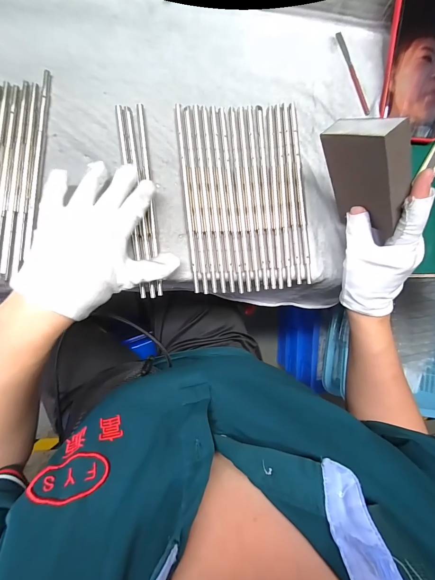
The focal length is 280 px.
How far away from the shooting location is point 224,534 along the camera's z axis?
16.1 cm

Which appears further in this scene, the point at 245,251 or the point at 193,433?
the point at 245,251

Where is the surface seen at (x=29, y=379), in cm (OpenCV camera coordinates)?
(-15.9, 7.5, 23.3)

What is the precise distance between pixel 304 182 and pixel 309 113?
83 mm

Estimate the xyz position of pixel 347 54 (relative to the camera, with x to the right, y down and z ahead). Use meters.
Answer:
(0.159, -0.287, 0.338)

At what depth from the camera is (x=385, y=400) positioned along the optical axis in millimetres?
320

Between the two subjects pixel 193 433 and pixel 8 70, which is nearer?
pixel 193 433

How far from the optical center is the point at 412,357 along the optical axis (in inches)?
25.53

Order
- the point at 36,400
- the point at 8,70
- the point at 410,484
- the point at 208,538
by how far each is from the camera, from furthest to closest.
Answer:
1. the point at 8,70
2. the point at 36,400
3. the point at 410,484
4. the point at 208,538

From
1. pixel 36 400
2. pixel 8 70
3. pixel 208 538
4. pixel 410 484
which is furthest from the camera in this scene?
pixel 8 70

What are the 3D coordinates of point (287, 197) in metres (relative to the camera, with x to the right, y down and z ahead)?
(0.081, -0.108, 0.322)

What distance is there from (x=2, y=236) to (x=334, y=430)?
36.6 cm

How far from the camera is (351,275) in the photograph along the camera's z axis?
0.293 meters

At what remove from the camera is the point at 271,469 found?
178mm

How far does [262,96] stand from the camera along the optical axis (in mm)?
326

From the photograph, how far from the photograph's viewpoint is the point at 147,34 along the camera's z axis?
316 mm

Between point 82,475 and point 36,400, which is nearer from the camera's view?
point 82,475

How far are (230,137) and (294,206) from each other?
4.26 inches

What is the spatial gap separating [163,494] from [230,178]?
300 millimetres

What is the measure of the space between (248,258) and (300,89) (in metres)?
0.213

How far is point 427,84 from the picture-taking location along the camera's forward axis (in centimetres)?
31.9

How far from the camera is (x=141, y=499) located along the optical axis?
18.2 cm

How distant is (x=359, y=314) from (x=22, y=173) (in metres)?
0.401
